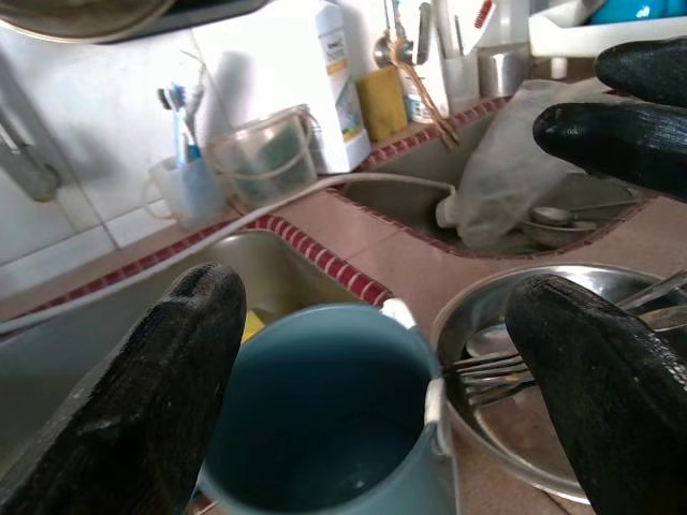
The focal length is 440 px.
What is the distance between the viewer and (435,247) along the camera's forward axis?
1.196ft

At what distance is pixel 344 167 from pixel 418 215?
6.13 inches

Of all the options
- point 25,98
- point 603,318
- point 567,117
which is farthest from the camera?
point 25,98

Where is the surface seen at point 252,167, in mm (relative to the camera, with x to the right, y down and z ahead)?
(-102, -98, 479)

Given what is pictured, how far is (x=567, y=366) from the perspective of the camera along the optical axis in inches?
3.11

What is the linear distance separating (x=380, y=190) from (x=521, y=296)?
507 millimetres

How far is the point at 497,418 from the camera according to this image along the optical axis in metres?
0.215

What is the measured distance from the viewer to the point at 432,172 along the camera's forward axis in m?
0.642

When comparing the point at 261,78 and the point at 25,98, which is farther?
the point at 261,78

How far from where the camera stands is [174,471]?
0.215ft

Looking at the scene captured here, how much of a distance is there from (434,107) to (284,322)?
0.536 metres

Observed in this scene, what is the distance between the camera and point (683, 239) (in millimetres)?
296

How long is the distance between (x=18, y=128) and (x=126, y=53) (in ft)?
0.449

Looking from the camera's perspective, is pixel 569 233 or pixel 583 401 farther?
pixel 569 233

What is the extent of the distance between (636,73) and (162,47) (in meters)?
0.492

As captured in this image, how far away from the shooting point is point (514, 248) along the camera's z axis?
60.1 cm

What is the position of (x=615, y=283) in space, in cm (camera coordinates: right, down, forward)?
(15.4, 1.5, 24.5)

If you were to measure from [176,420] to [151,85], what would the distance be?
0.530 meters

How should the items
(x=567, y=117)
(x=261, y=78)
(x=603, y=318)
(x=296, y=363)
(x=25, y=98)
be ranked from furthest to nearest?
(x=261, y=78)
(x=25, y=98)
(x=296, y=363)
(x=567, y=117)
(x=603, y=318)

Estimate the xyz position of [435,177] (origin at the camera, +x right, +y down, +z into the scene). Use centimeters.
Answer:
(13.5, -11.9, 64.8)

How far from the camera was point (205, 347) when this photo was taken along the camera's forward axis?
7.4cm

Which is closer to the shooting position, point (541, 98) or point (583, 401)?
point (583, 401)

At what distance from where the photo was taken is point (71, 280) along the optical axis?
49.7 cm
